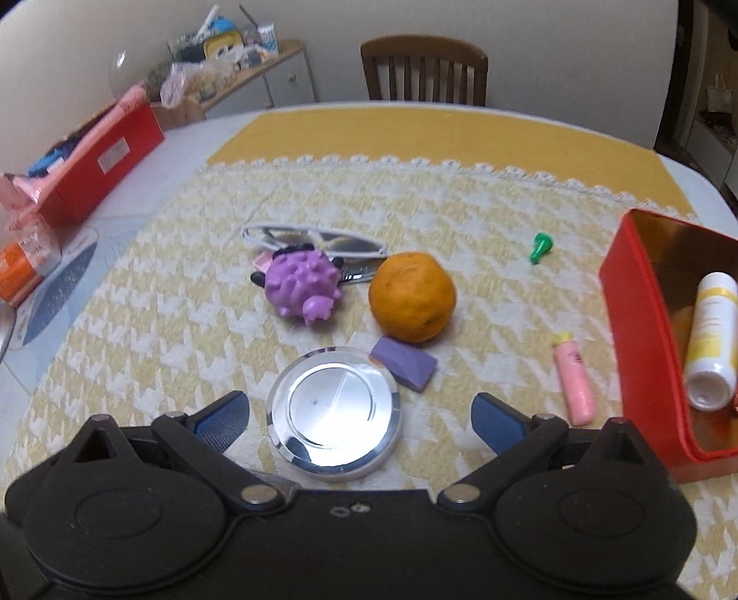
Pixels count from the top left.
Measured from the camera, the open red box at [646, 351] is 15 centimetres away.
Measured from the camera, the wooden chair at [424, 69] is 88 centimetres away.
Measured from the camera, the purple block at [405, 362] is 20 centimetres away.
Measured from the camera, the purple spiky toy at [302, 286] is 22 centimetres away.
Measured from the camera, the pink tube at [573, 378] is 18 centimetres away.
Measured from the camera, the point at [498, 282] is 24 centimetres away.
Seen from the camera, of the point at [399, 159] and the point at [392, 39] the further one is the point at [392, 39].
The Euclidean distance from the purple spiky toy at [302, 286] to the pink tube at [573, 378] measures 18 centimetres.
